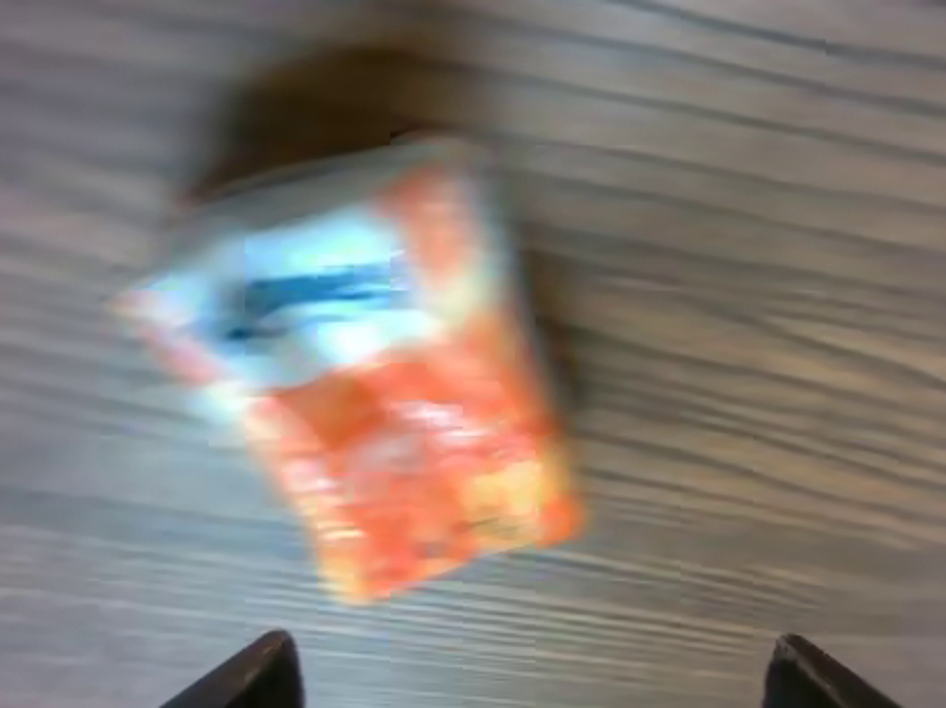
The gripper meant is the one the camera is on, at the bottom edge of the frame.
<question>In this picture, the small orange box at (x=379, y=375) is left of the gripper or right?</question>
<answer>Left.</answer>
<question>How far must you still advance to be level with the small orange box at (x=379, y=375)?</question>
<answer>1.3 inches.</answer>
